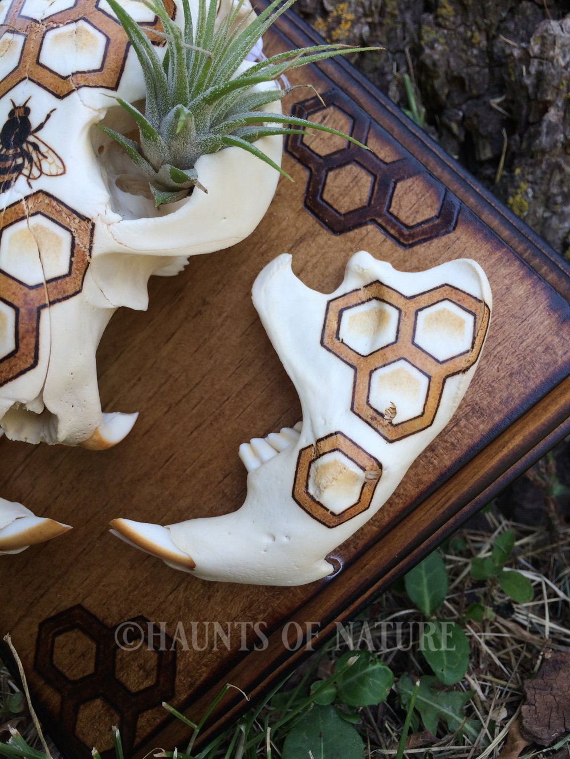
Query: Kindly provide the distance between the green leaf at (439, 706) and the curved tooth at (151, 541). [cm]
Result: 10.2 cm
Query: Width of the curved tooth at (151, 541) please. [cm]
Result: 0.8 cm
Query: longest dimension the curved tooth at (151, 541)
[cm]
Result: 2.4 cm
